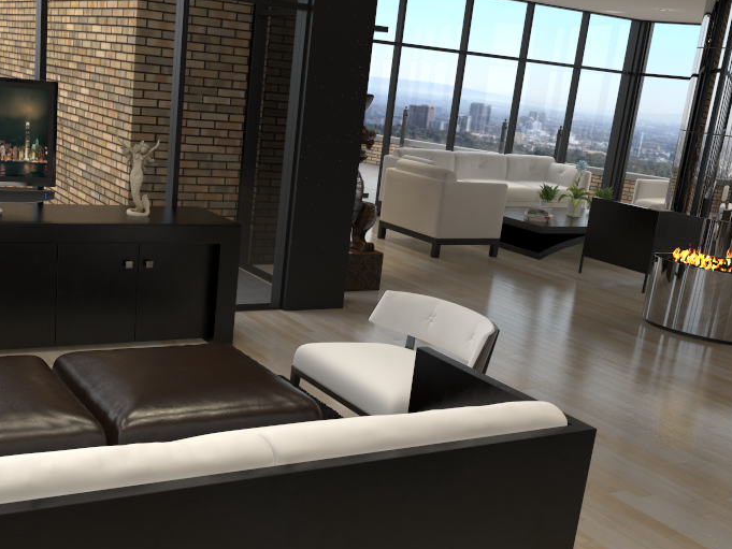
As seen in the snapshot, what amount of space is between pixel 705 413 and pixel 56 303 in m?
3.70

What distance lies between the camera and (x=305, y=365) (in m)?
4.30

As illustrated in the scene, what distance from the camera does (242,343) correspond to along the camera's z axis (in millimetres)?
5763

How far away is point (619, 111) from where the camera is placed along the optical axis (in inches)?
544

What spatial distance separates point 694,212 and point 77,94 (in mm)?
4447

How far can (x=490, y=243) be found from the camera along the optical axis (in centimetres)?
972

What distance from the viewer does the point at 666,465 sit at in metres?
4.59

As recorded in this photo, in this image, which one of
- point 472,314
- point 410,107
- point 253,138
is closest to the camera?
point 472,314

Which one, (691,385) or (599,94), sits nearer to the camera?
(691,385)

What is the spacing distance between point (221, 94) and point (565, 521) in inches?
163

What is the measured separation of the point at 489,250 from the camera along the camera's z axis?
9.81 metres

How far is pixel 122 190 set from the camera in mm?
5908

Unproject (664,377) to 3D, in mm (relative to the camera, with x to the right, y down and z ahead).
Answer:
(1892, 660, 6118)

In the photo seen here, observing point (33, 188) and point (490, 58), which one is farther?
point (490, 58)

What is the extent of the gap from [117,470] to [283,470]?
1.29 feet

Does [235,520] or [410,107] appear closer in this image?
[235,520]

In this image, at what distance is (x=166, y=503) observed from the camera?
2004 millimetres

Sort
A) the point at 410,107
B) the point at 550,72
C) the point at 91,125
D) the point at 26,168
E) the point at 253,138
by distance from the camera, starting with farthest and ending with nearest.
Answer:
the point at 550,72
the point at 410,107
the point at 253,138
the point at 91,125
the point at 26,168

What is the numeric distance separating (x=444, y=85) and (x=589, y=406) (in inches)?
290

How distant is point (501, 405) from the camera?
267 centimetres

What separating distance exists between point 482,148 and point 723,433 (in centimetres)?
784

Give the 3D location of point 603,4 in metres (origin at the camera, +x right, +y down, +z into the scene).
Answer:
(2.85, -3.24, 11.93)

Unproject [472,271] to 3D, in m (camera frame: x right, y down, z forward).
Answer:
(0.98, -0.02, 8.91)
